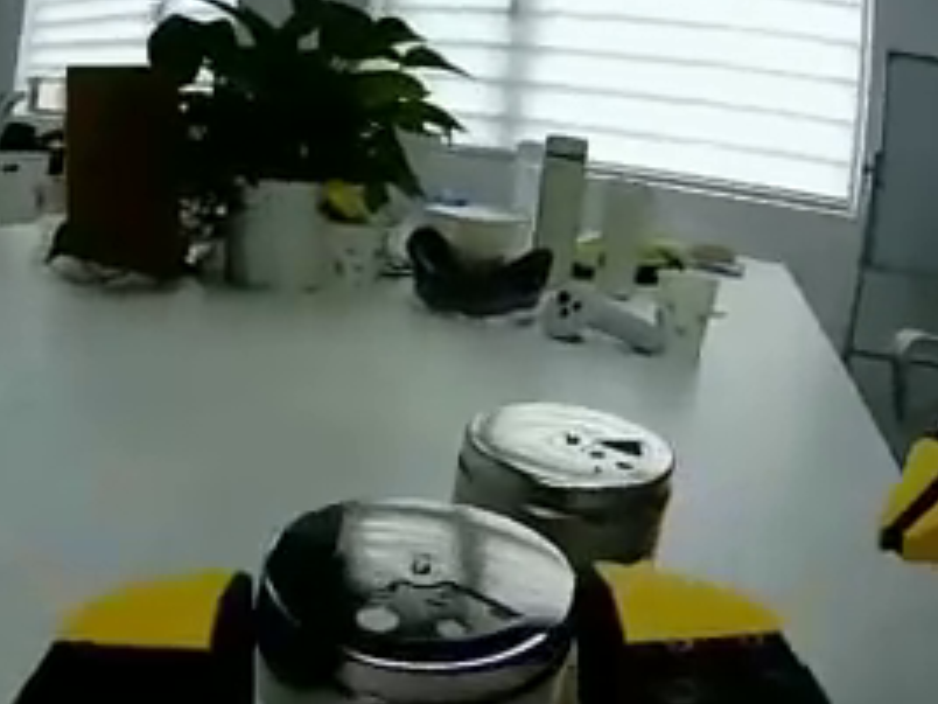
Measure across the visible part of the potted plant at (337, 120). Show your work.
Actual span: about 28.9 cm
Endpoints: (188, 161), (428, 96)
Span in the image = sqrt((428 - 188)^2 + (161 - 96)^2) = 249 px
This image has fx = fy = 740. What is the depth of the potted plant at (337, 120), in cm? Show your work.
Distance from the camera = focal length * actual span / span in the image = 740 * 28.9 / 249 = 85.9 cm
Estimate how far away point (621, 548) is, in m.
0.155
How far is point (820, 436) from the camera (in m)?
0.518
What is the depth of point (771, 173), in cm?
207.3
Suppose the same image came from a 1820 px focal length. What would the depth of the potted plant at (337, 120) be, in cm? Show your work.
Distance from the camera = focal length * actual span / span in the image = 1820 * 28.9 / 249 = 211.2 cm
